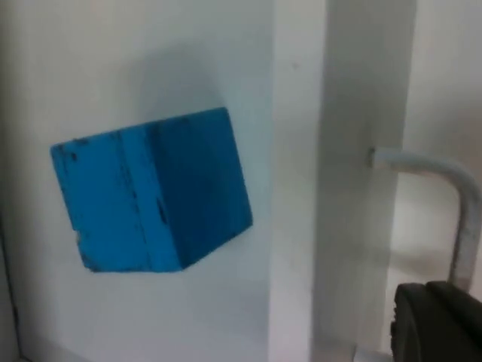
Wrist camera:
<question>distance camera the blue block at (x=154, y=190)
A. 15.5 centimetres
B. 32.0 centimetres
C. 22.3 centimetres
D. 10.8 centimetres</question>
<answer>A. 15.5 centimetres</answer>
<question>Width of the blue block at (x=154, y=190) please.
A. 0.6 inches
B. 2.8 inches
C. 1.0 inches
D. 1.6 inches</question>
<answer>B. 2.8 inches</answer>
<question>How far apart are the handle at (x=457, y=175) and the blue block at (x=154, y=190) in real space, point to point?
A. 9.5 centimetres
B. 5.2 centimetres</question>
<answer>A. 9.5 centimetres</answer>
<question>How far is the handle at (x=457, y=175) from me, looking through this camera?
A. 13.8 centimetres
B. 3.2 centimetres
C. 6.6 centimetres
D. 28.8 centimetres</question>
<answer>A. 13.8 centimetres</answer>
